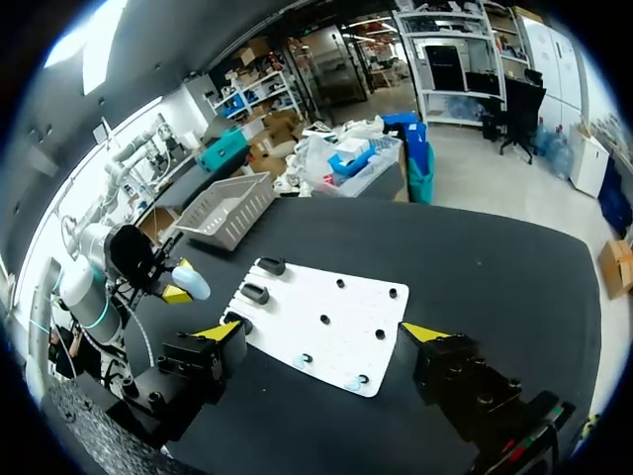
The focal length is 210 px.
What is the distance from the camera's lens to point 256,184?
1.683ft

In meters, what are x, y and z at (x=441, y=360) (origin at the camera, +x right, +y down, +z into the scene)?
(0.046, 0.042, 0.061)

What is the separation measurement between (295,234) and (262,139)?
263.3cm

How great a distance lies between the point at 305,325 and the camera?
0.953 feet

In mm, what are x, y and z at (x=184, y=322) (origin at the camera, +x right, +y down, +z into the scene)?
(-318, 172, 390)

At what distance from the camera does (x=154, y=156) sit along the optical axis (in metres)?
1.403

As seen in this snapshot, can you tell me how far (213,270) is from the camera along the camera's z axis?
1.553 feet

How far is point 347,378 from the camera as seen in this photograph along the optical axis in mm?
220

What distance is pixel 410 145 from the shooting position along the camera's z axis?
41.29 inches

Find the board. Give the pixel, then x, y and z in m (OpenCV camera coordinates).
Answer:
(336, 297), at (0.023, 0.072, 0.303)

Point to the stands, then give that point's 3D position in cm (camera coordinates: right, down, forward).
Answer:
[255,293], at (-10.7, 7.3, 32.5)

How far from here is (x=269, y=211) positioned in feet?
1.823

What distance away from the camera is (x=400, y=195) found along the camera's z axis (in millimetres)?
983

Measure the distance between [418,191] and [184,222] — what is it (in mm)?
1279

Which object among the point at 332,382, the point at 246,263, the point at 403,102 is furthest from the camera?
the point at 403,102

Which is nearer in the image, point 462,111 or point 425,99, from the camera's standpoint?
point 462,111

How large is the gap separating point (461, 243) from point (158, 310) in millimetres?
750

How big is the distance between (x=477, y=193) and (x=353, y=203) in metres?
1.505

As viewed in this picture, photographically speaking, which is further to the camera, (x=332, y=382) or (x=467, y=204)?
(x=467, y=204)
